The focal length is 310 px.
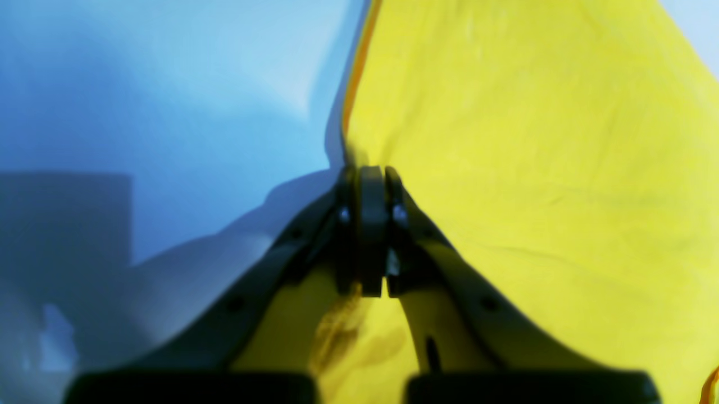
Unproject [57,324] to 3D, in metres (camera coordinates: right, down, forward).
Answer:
(-0.107, 0.041, 0.103)

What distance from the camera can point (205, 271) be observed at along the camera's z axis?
11.4 cm

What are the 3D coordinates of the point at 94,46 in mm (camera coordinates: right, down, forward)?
(-90, -53, 100)

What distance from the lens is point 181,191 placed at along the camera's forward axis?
110mm

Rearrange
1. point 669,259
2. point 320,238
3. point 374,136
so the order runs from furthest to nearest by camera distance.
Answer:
point 669,259 → point 374,136 → point 320,238

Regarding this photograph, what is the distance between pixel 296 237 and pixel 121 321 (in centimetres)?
7.9

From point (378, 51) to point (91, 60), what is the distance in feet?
0.332

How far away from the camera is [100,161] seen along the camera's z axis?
10.3 centimetres

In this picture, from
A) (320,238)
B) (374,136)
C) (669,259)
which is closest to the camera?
(320,238)

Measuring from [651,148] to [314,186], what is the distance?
0.194m

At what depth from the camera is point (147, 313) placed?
0.110 meters

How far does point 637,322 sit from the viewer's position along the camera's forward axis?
7.26 inches

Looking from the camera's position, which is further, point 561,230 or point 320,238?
point 561,230

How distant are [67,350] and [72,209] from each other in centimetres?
5.0

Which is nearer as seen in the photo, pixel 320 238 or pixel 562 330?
pixel 320 238

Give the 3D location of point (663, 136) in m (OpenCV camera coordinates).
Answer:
(0.174, -0.040, 0.175)

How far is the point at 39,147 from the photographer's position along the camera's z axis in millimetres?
98

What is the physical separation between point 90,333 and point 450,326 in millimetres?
123

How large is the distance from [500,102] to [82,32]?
165mm

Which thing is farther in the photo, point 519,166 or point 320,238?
point 519,166

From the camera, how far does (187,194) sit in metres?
0.111

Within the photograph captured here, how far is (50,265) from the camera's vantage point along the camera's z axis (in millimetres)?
101

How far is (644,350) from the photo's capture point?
7.40 inches
